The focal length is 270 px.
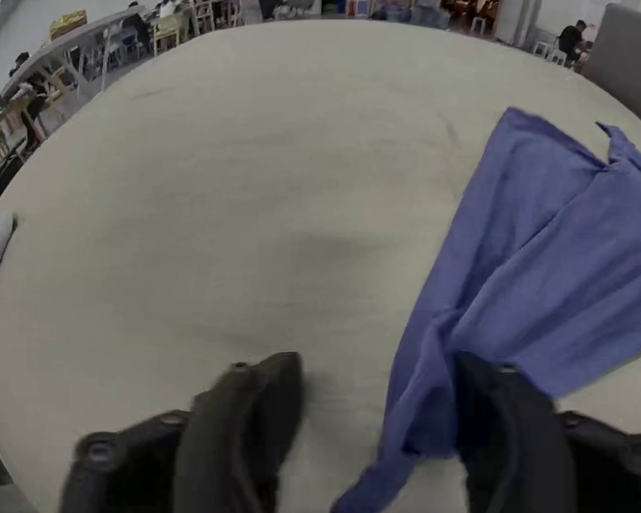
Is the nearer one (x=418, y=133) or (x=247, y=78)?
(x=418, y=133)

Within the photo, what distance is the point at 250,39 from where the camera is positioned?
0.611 m

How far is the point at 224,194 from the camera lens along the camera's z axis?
0.648 ft

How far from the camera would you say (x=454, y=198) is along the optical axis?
0.179 metres

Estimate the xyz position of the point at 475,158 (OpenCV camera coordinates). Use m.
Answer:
(0.142, -0.091, 0.205)

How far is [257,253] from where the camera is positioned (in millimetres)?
167

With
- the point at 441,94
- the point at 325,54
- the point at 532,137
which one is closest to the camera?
the point at 532,137

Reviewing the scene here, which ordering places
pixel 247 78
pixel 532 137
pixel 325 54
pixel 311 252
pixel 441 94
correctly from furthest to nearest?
1. pixel 325 54
2. pixel 247 78
3. pixel 441 94
4. pixel 532 137
5. pixel 311 252

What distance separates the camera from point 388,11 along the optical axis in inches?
152.21

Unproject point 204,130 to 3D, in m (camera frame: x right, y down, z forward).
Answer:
(-0.132, -0.133, 0.257)

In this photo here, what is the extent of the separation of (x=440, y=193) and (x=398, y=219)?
0.148 ft

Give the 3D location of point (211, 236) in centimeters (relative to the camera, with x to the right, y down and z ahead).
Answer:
(-7.6, -1.3, 17.6)

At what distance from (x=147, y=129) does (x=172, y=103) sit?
0.076 m

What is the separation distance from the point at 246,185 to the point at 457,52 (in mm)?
680

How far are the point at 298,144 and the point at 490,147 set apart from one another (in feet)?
0.620

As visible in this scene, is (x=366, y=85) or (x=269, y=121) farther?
(x=366, y=85)

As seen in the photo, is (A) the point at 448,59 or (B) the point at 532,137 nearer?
(B) the point at 532,137

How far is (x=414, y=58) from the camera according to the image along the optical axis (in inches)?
15.92

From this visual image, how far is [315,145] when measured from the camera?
0.223 meters

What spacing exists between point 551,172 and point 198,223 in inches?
13.10

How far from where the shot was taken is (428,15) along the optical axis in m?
3.664

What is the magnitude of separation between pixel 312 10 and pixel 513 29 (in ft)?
15.569

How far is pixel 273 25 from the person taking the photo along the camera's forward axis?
0.786 metres
